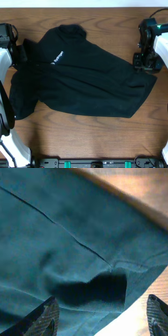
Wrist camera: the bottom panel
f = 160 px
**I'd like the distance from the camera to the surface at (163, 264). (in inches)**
Close to 6 in.

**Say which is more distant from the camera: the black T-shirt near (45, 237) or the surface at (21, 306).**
The surface at (21, 306) is the farther one.

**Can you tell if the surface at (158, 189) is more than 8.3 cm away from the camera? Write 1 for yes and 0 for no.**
1

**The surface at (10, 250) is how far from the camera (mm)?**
The surface at (10, 250) sits about 173 mm away.

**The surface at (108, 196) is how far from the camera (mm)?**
I'd say 129 mm.

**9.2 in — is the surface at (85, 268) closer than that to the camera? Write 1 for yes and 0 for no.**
1

